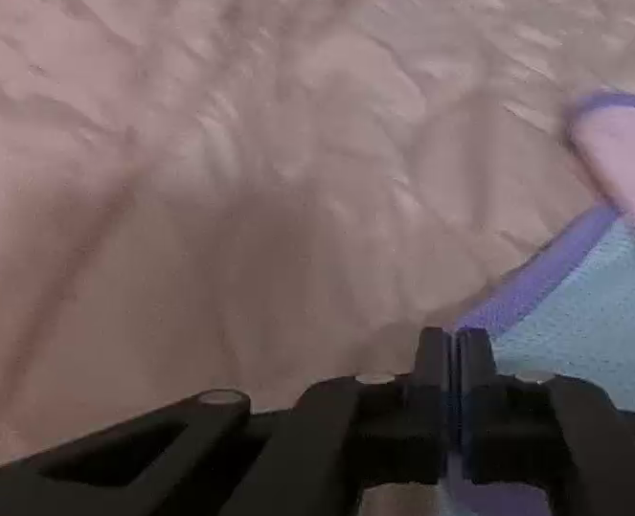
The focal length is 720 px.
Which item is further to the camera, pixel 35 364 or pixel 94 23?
pixel 94 23

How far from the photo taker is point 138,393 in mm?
164

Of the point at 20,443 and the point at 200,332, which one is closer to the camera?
the point at 20,443

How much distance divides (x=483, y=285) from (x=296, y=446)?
0.413ft

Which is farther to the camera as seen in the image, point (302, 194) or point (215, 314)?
point (302, 194)

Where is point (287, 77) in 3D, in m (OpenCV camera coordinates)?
(-0.012, -0.064, 0.253)

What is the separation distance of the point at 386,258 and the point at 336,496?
0.127 meters

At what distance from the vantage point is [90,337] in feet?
0.551

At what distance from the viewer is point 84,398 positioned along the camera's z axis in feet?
0.529

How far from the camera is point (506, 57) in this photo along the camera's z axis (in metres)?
0.282

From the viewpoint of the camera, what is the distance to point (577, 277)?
20.2 centimetres

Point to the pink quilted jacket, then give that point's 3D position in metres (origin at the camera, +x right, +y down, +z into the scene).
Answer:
[93, 56], at (-0.087, -0.073, 0.254)

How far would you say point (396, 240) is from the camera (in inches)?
8.26

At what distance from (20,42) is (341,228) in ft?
0.514

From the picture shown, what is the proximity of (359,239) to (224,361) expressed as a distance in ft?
0.187

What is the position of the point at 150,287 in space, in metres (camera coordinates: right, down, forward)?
(-0.042, 0.008, 0.177)

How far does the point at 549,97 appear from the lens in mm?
266

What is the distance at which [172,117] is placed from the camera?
200 mm
